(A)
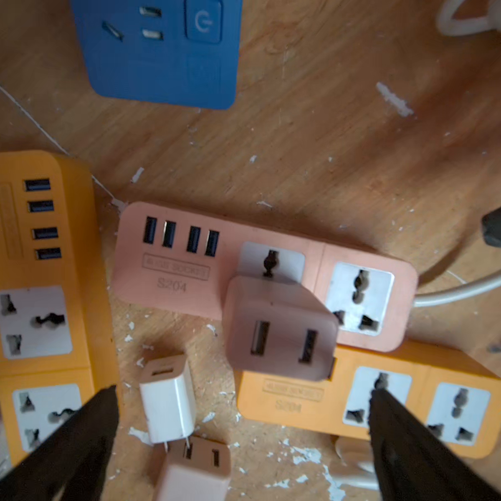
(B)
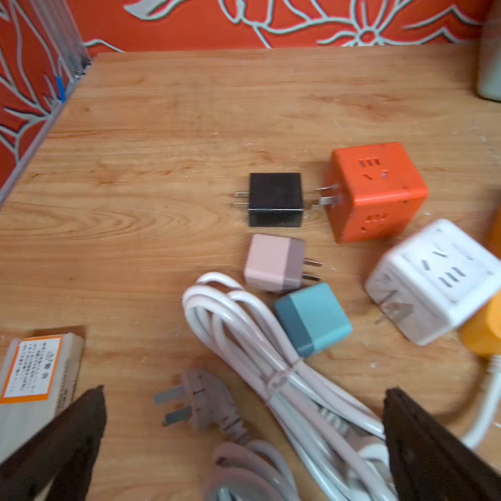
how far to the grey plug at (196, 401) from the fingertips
~9.2 centimeters.
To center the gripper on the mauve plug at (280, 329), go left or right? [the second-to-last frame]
Right.
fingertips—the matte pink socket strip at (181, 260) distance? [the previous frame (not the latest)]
~6.8 centimeters.
